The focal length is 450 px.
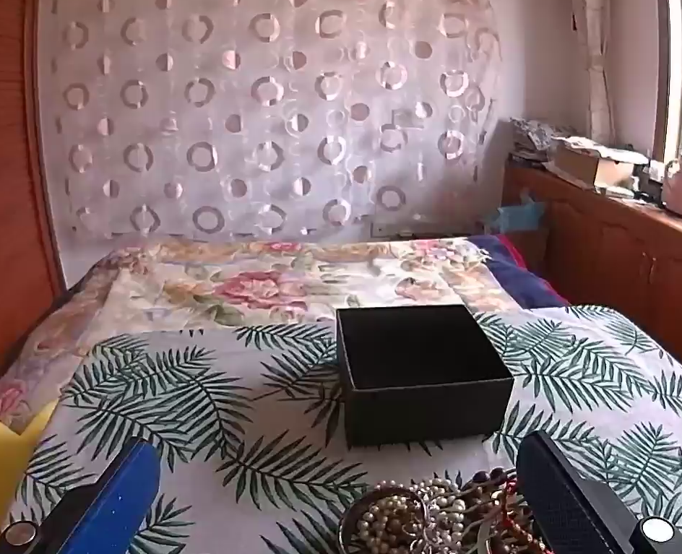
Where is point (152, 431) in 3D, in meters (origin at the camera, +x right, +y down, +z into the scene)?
(-0.159, 0.127, 0.333)

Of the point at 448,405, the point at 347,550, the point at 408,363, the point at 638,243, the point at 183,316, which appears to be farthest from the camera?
the point at 638,243

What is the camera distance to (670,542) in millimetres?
52

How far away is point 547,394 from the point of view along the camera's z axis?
1.251 ft

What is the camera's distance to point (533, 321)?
51.4 cm

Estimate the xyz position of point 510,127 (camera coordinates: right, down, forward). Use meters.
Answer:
(0.925, -0.835, 2.227)

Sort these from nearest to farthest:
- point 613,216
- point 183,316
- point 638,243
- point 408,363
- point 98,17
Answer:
point 408,363 < point 183,316 < point 638,243 < point 613,216 < point 98,17

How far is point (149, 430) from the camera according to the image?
0.335 m

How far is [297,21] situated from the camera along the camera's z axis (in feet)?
6.131

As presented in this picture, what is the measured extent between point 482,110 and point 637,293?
124.8 cm

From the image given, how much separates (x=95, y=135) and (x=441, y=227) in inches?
73.33

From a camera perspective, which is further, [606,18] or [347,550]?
[606,18]

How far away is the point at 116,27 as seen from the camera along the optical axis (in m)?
1.708

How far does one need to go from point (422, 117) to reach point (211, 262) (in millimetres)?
1339

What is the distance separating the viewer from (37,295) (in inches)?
42.78

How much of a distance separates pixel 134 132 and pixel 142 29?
0.526 metres

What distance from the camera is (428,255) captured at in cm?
153.1

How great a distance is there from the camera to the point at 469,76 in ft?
6.806

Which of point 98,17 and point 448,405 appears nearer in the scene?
point 448,405

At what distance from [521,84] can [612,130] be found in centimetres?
55.4

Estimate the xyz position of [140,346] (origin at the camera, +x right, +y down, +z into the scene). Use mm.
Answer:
(-223, 74, 455)

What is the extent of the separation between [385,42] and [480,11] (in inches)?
22.21

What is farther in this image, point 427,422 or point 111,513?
point 427,422
